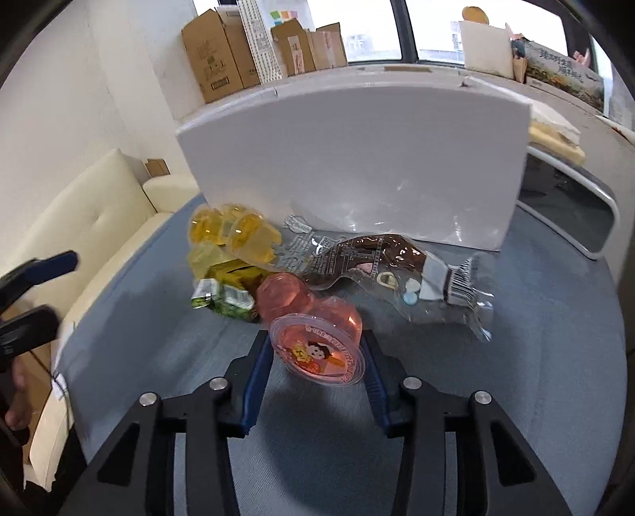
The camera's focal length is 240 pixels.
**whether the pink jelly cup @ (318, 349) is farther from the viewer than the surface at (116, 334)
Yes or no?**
No

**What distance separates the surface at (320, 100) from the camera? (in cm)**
Roughly 12.2 centimetres.

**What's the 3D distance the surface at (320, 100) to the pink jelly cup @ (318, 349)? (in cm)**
14.1 centimetres

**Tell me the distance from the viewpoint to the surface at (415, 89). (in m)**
Close to 0.097 metres.

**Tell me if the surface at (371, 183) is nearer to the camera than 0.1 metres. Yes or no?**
No

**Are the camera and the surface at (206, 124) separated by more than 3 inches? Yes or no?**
Yes

